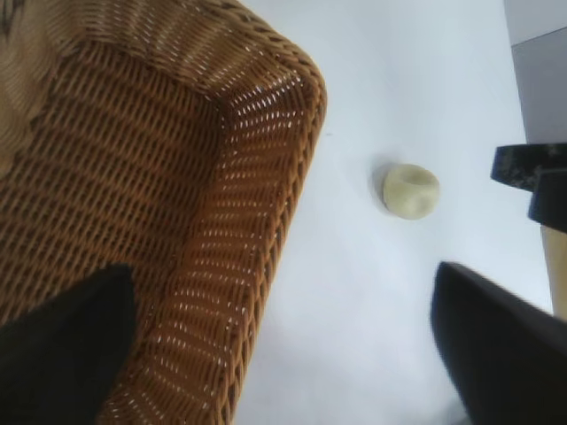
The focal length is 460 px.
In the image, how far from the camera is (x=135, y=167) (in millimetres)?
320

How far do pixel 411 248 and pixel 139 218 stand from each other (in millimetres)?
319

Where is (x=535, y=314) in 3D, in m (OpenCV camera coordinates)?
(0.049, 0.023, 0.092)

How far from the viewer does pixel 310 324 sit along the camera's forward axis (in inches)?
16.97

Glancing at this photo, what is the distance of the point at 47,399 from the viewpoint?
2.98 inches

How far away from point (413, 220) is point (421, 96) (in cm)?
15.0

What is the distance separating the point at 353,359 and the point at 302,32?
32.8cm

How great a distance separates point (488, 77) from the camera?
638 millimetres

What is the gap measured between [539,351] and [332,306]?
0.380m

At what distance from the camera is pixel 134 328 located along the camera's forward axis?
0.117 m

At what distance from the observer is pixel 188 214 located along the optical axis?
0.343 m

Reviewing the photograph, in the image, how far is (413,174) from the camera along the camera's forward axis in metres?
0.495

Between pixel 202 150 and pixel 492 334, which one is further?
pixel 202 150

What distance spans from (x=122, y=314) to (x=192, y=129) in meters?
0.255

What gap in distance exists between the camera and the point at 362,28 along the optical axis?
499 millimetres

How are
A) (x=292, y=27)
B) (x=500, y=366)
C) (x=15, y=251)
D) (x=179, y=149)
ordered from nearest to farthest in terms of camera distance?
(x=500, y=366) → (x=15, y=251) → (x=179, y=149) → (x=292, y=27)

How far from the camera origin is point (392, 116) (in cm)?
51.8

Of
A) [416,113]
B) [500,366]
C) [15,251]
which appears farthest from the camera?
[416,113]

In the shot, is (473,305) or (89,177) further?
(89,177)

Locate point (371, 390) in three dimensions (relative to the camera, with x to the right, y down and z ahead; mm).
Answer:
(85, 195, 471)

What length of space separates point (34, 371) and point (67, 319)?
1.7 cm

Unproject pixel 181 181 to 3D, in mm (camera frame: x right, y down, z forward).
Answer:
(-80, -15, 340)

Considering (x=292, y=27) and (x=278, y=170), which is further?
(x=292, y=27)
